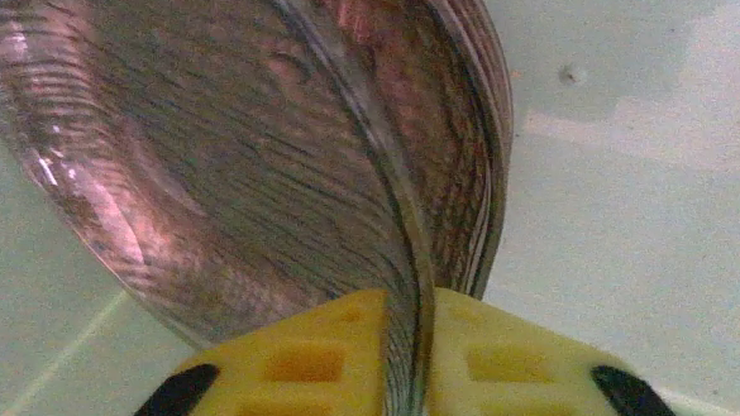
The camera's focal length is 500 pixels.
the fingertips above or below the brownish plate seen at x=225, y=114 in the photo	below
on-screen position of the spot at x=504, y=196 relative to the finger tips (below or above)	above
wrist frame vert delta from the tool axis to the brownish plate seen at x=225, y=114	21 millimeters up
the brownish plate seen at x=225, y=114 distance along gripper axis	45 millimeters
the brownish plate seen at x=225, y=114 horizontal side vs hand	left
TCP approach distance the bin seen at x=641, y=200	39 millimeters
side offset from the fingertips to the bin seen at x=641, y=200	61 millimeters to the right
